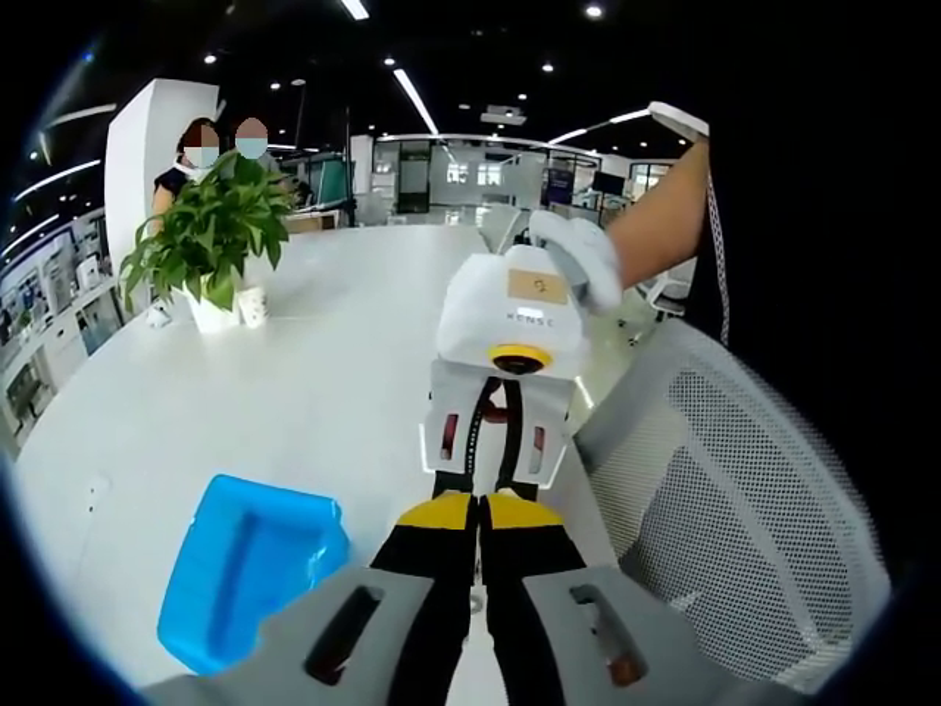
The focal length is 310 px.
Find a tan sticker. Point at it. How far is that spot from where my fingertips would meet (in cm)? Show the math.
Where the fingertips would meet: at (484, 498), depth: about 11.6 cm
Tan sticker: at (527, 286), depth: about 12.2 cm
Forward = object depth - fingertip depth = 12.2 - 11.6 = 0.6 cm
Right of the fingertips: about 1.7 cm
Down from the fingertips: about -8.6 cm
Straight-line distance = sqrt(forward^2 + right^2 + down^2) = sqrt(0.6^2 + 1.7^2 + (-8.6)^2) = 8.8 cm
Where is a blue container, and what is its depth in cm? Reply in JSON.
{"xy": [262, 543], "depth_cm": 17.3}
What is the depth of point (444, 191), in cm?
532.3
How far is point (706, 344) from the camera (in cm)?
21.0
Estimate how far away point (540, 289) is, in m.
0.12
